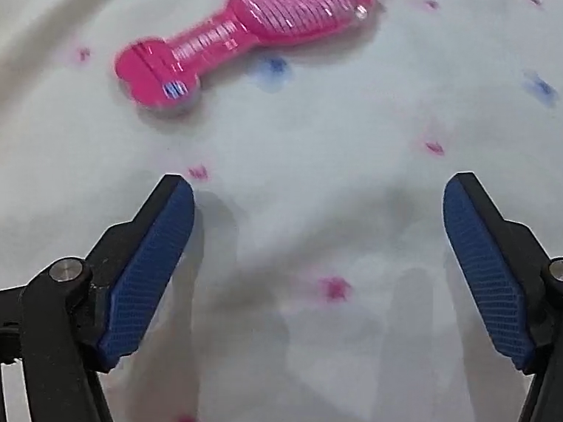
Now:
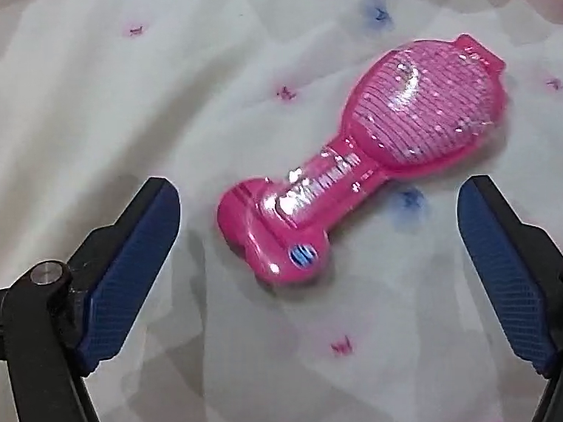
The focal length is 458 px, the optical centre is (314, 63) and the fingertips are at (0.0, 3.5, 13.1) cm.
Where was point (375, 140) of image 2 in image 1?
[252, 14]
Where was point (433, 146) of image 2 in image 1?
[299, 22]
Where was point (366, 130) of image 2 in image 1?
[246, 7]
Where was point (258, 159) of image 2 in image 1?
[157, 26]
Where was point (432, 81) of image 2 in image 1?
out of view
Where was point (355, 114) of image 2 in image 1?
out of view
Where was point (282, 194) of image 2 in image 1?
[169, 49]
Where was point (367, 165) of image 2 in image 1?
[242, 32]
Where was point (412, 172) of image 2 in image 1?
[279, 41]
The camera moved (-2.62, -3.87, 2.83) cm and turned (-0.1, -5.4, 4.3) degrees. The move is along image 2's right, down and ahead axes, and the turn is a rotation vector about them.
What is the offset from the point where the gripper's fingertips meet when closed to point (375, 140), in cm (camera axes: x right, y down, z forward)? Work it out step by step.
In image 1: (252, 14)
Lens distortion: small
With the camera's turn undone = (252, 14) rotated by (0.1, 5.4, -4.3) degrees = (292, 17)
Parallax in y = 17 - 140 = -123 px
Pixels from centre = 17 - 63 = -46 px
Depth = (focal length * move down - pixels from centre * move ahead) / parallax = (458 * (-3.87) - (-46) * 2.83) / (-123) = (-1772.46 - (-130.18)) / (-123) = -1642.28 / (-123) = 13.4 cm
Right of the camera = (x - centre x) * depth / focal length = (375 - 314) * 13.4 / 458 = 1.8 cm
Down from the camera = (y - centre y) * depth / focal length = (140 - 63) * 13.4 / 458 = 2.3 cm
From the fingertips = (right, down, depth) - fingertips = (1.8, 2.3, 13.4) - (0.0, 3.5, 13.1) = (1.8, -1.2, 0.3) cm
Between the fingers? maybe
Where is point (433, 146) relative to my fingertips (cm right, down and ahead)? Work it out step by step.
In image 1: (299, 22)
Lens distortion: small
With the camera's turn undone = (299, 22) rotated by (0.1, 5.4, -4.3) degrees = (339, 21)
Parallax in y = 21 - 146 = -125 px
Pixels from centre = 21 - 63 = -42 px
Depth = (focal length * move down - pixels from centre * move ahead) / parallax = (458 * (-3.87) - (-42) * 2.83) / (-125) = (-1772.46 - (-118.86)) / (-125) = -1653.6 / (-125) = 13.2 cm
Right of the camera ~ 3.6 cm
Down from the camera ~ 2.5 cm
From the fingertips = (right, down, depth) - fingertips = (3.6, 2.5, 13.2) - (0.0, 3.5, 13.1) = (3.6, -1.0, 0.1) cm
Between the fingers? maybe
